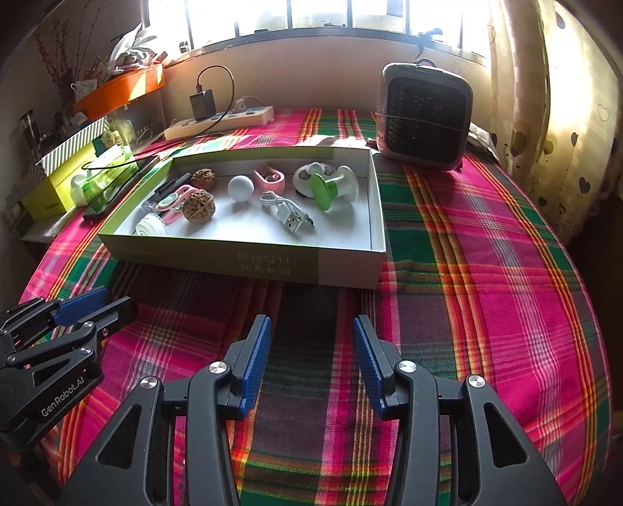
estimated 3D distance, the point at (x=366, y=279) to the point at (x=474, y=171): 290 mm
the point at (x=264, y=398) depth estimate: 111 mm
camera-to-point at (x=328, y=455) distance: 89 mm
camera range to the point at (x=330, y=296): 152 mm
